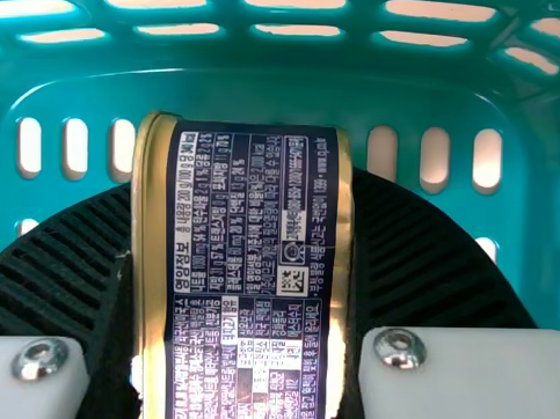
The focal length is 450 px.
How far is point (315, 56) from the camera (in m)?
0.14
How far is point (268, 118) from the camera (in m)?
0.15
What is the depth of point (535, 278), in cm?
15.3
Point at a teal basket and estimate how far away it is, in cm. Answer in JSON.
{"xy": [475, 49], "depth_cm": 13.2}
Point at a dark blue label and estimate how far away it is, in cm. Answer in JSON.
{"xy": [252, 199], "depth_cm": 10.3}
